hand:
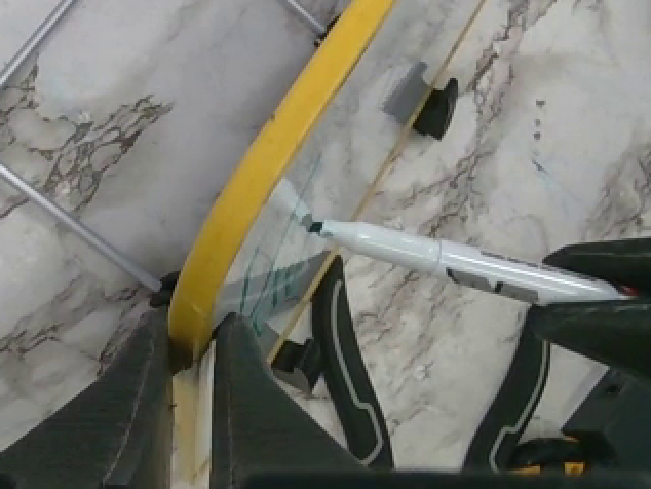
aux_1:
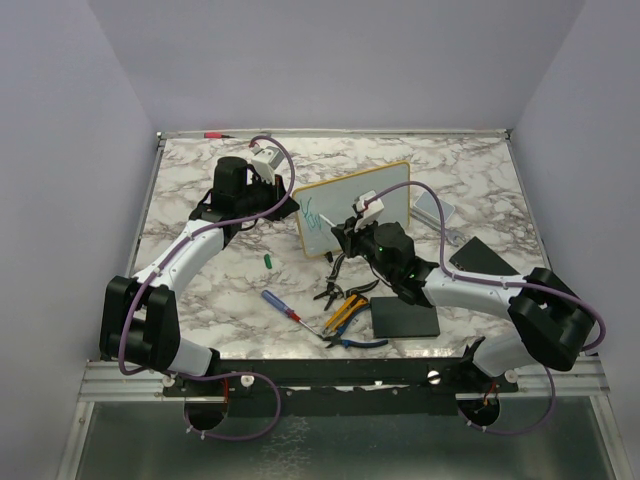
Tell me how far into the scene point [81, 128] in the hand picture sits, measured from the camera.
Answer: 311 millimeters
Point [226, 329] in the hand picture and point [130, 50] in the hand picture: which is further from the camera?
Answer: Point [130, 50] in the hand picture
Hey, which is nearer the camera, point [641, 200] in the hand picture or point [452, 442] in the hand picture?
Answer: Point [452, 442] in the hand picture
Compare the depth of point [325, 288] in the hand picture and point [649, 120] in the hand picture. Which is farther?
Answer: Point [649, 120] in the hand picture
